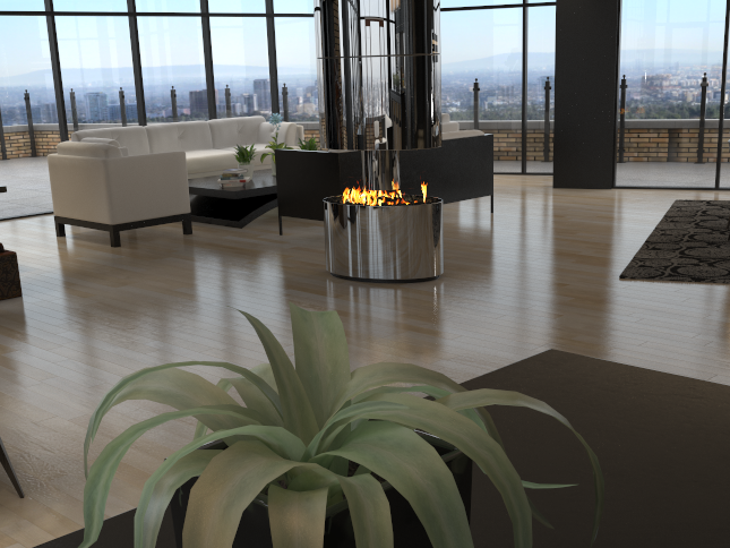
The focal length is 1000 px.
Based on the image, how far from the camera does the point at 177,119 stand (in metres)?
11.8

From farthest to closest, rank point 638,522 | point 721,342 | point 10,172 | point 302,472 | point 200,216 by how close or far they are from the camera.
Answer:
point 10,172 > point 200,216 > point 721,342 > point 638,522 > point 302,472

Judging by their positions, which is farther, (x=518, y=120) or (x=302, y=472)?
(x=518, y=120)

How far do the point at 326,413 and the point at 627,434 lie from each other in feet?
1.70

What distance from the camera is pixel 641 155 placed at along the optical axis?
36.2 feet

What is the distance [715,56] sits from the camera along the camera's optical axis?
10.5 m

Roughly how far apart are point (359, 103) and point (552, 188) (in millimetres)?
5230

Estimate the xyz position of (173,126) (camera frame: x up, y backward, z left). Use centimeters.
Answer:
(165, -1140, 215)

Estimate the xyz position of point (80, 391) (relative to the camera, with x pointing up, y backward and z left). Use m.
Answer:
(-0.56, -4.74, 1.35)

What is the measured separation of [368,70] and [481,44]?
256 inches

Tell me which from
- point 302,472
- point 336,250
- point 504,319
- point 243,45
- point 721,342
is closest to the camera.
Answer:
point 302,472

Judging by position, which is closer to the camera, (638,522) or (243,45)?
(638,522)

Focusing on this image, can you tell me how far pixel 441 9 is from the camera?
41.8 feet

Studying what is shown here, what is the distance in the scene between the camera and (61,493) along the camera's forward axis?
141 inches

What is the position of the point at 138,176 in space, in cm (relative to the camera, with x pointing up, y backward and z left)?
(83, -866, 194)

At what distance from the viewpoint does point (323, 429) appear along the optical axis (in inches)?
24.0

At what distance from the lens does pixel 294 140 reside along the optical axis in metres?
11.9

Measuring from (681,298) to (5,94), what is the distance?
286 inches

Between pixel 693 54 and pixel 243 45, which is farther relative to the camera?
pixel 243 45

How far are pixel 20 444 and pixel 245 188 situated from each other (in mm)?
5548

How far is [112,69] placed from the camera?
1116 centimetres

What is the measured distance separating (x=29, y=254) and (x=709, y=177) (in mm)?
6966

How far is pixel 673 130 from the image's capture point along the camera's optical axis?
10840mm
